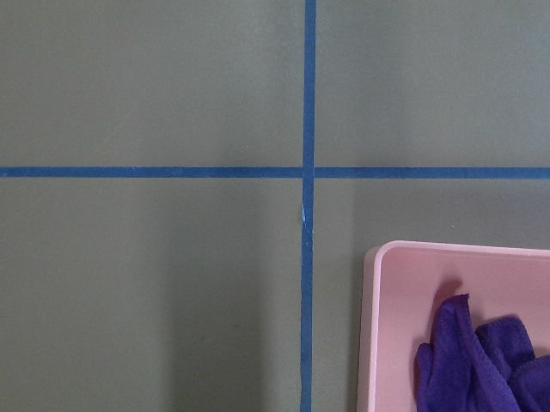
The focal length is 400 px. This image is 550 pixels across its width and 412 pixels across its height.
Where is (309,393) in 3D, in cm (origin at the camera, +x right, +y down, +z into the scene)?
(3.0, 16.8, 35.3)

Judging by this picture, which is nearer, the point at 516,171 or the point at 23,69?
the point at 516,171

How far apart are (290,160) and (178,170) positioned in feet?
0.345

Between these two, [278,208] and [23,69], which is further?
[23,69]

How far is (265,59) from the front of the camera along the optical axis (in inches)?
14.52

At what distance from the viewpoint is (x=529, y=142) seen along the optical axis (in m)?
0.349

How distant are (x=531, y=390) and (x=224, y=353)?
0.829 feet

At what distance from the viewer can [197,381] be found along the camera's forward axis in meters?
0.360

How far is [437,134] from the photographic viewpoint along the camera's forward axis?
0.355 meters

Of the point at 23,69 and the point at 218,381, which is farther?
the point at 23,69

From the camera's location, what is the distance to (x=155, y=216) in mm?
370

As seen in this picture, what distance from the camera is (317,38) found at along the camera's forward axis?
36.6 centimetres

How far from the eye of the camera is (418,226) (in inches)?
13.87

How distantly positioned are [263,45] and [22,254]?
0.302m

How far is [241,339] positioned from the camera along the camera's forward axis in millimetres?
359

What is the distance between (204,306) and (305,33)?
0.268m

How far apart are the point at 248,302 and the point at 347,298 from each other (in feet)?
0.291

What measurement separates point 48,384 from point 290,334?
23.0 centimetres

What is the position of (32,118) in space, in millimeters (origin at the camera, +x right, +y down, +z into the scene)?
(-235, -84, 382)

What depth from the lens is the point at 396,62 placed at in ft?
1.182

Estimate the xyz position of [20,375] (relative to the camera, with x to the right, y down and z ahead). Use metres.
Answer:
(-0.240, 0.160, 0.370)
